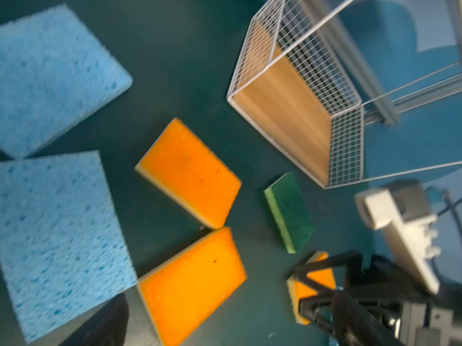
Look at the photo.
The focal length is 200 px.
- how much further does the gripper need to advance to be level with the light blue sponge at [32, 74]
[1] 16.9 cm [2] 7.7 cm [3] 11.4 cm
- [3]
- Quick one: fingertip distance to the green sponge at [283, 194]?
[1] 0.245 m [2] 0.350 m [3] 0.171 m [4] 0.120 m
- [1]
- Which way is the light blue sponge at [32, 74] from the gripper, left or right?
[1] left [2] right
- [1]
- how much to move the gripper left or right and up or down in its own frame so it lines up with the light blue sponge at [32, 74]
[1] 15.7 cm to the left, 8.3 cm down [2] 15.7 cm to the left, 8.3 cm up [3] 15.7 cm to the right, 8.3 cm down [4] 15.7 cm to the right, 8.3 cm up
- [2]
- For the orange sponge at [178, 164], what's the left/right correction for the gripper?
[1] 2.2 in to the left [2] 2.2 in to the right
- [1]
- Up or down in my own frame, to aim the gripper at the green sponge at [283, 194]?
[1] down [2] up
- [1]
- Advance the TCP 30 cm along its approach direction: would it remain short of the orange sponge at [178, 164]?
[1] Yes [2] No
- [2]
